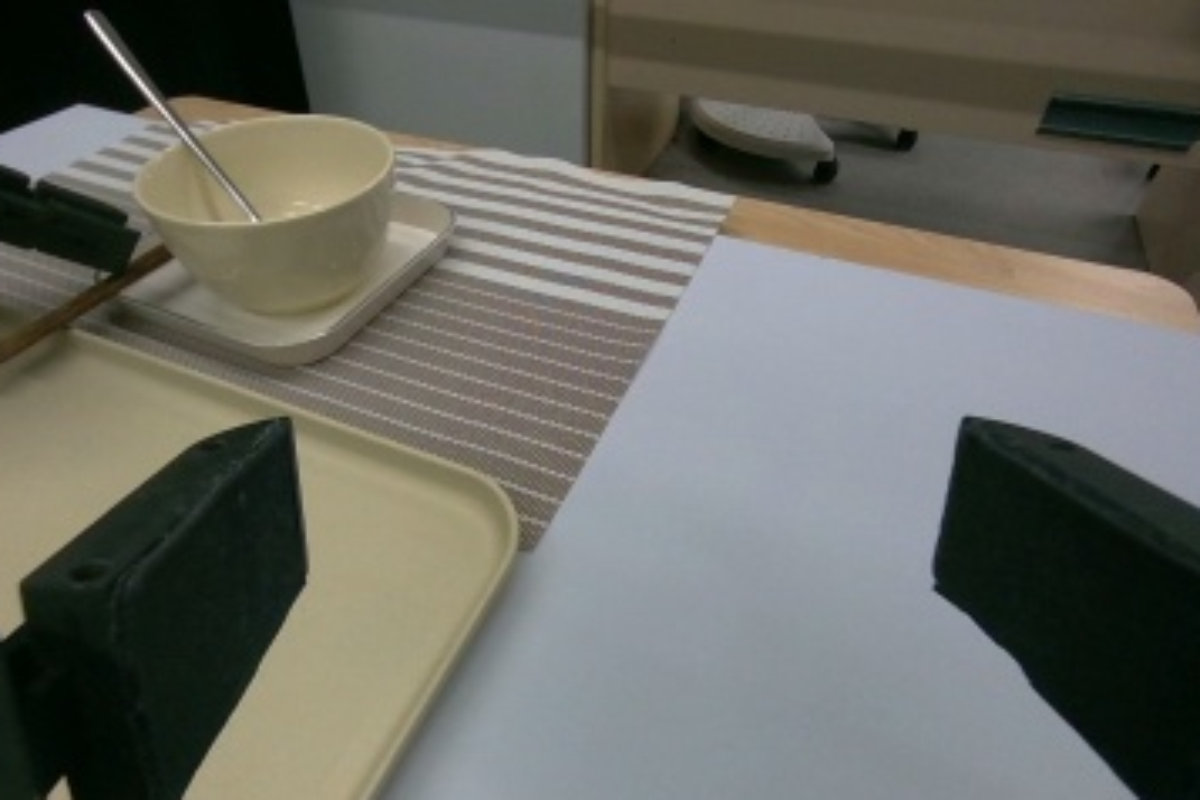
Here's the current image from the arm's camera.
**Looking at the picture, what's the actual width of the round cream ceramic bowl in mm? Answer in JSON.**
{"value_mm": 103}

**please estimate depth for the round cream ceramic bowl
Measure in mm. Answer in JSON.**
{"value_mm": 396}

